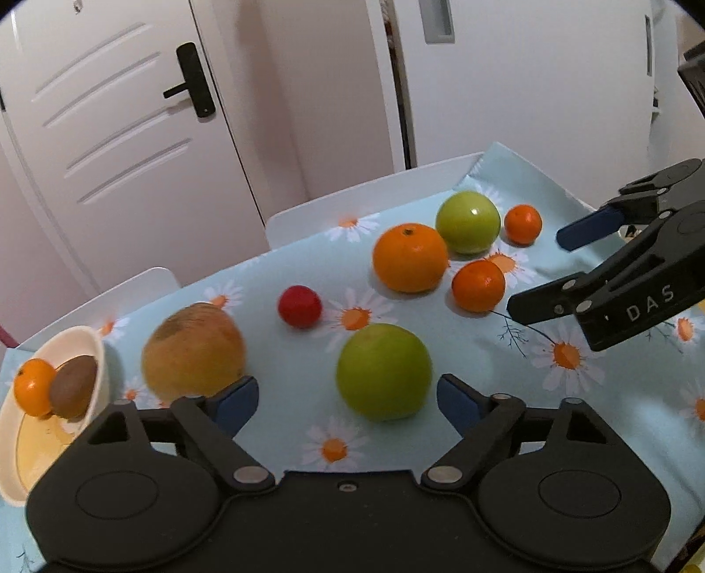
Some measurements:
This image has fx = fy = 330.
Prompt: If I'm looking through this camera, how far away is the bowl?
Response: 22.3 cm.

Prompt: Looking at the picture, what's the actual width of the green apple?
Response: 5.0 cm.

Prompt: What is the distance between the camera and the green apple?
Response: 16.2 cm.

